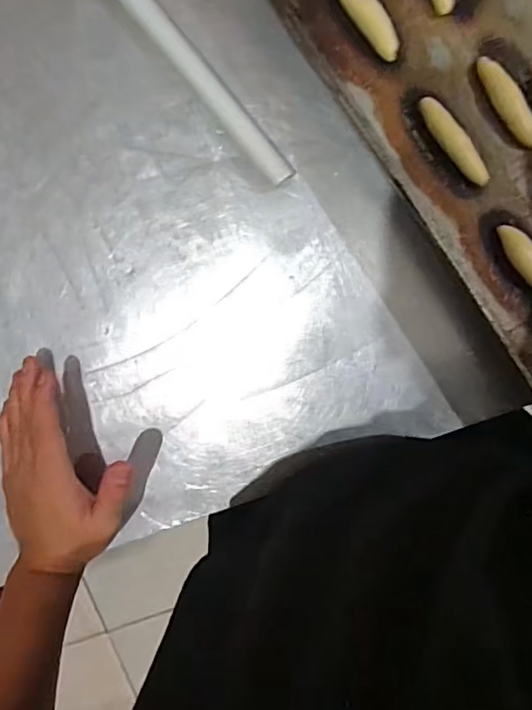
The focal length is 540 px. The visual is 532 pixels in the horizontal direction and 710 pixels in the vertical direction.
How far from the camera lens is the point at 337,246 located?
41.2cm

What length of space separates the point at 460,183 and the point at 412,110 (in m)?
0.066

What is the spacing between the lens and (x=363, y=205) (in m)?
0.407

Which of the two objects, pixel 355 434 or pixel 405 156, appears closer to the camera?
pixel 405 156

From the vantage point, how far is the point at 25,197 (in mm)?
424

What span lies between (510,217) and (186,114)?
25.8cm

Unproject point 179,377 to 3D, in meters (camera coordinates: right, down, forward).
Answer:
(-0.070, 0.018, 0.444)

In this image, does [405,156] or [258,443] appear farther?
[258,443]

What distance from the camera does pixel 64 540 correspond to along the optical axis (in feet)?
1.347

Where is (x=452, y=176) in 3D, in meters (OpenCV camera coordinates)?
(0.141, -0.135, 0.395)

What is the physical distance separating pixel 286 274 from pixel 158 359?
0.125m

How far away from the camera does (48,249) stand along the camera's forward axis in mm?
429

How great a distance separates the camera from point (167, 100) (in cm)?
39.9

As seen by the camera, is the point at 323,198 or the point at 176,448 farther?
the point at 176,448

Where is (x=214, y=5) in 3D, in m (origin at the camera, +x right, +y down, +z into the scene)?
(-0.038, -0.259, 0.381)

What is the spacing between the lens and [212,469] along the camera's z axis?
454mm

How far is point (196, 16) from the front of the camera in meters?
0.380

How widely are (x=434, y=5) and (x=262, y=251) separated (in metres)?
0.218

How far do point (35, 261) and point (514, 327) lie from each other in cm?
38.2

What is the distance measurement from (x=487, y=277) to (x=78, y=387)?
13.33 inches

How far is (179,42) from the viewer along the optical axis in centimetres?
37.8
